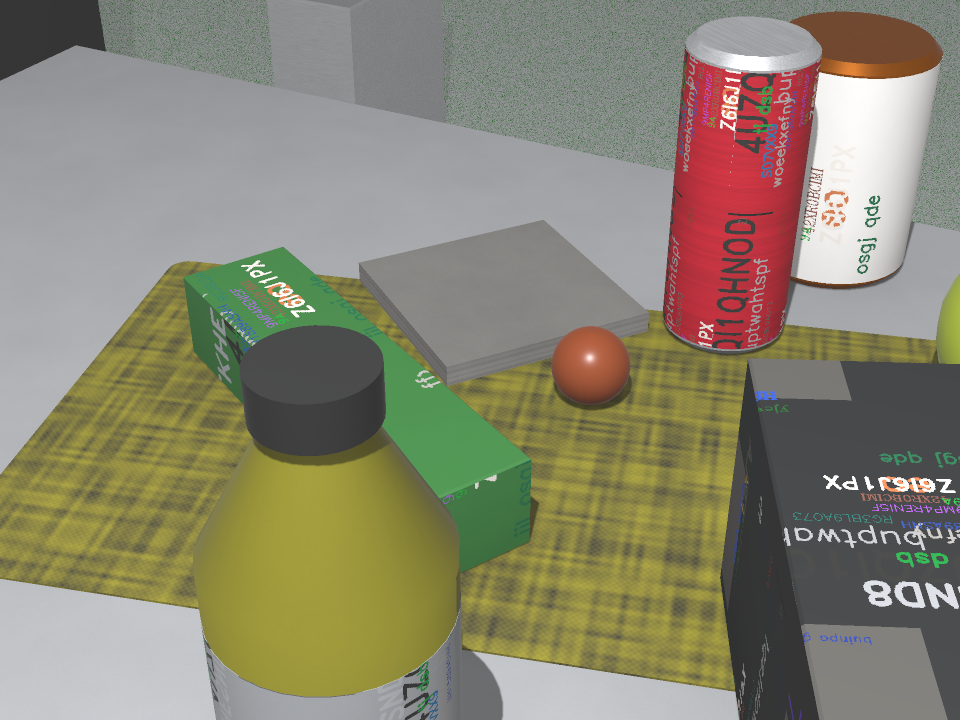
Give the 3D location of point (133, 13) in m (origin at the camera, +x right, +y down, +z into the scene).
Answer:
(-0.826, -0.826, 3.248)

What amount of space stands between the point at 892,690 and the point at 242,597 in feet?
0.48

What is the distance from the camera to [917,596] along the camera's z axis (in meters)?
0.33

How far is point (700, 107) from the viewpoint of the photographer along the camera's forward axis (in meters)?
0.53

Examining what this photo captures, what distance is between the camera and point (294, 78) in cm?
228.7

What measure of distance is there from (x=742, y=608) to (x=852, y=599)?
8.9 centimetres

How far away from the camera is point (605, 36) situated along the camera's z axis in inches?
122.47

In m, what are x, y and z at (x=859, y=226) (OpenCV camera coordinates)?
(0.171, -0.060, 0.613)

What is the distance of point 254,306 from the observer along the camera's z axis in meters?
0.55

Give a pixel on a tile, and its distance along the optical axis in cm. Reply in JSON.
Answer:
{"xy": [497, 299], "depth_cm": 60.8}

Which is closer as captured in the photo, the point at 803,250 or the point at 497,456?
the point at 497,456

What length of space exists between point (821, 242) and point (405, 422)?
0.24m

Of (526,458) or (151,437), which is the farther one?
(151,437)

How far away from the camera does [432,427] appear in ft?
1.57

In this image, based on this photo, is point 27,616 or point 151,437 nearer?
point 27,616

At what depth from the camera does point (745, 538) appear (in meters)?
0.41

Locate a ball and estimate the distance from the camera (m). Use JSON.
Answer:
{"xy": [590, 365], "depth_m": 0.536}

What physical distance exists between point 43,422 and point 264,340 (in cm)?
28.8

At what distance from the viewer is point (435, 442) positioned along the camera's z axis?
1.548 feet
